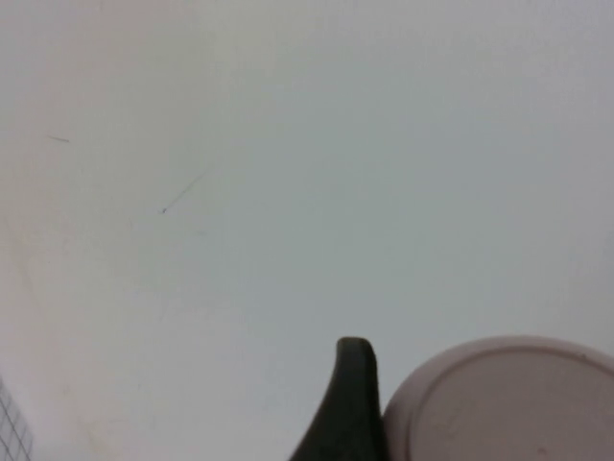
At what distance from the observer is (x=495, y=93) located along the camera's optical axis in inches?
21.97

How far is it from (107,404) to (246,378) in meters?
0.22

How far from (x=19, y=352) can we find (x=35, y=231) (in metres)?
0.21

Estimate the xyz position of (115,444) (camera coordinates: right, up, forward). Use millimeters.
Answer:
(-291, -313, 884)

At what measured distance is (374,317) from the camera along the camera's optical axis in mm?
698

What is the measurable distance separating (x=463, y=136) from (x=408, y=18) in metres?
0.13

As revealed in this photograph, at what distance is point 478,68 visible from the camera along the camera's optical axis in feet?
1.81

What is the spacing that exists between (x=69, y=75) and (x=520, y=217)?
487 millimetres

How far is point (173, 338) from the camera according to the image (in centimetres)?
76.8

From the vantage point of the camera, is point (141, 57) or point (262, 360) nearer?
point (141, 57)

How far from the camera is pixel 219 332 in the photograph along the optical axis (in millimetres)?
751

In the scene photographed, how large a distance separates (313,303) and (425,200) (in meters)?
0.19

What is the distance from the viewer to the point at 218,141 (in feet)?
2.03

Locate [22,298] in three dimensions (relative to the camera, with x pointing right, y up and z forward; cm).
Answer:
(-37.2, -8.1, 76.4)

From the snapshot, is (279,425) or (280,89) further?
(279,425)

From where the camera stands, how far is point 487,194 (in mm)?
609

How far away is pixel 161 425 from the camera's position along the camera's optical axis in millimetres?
851

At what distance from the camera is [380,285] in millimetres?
675

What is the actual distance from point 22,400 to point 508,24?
2.648ft

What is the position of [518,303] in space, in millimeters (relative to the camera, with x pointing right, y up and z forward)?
(238, -77, 669)
